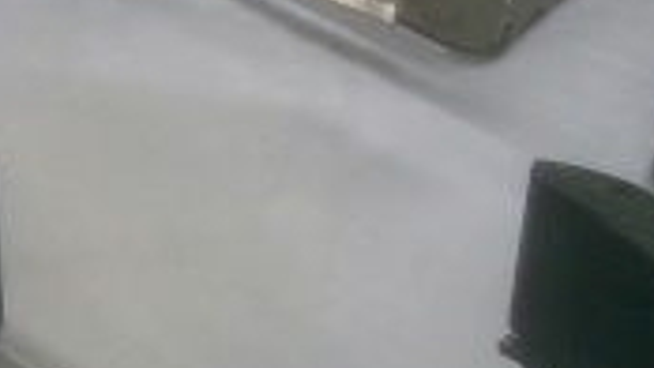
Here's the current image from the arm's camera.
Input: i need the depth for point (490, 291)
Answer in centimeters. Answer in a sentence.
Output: The depth of point (490, 291) is 21.9 cm.
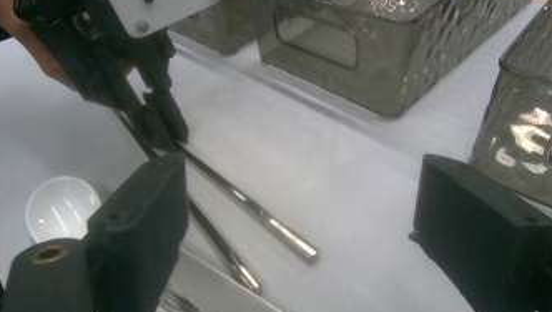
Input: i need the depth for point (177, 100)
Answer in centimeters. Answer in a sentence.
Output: The depth of point (177, 100) is 31.9 cm.
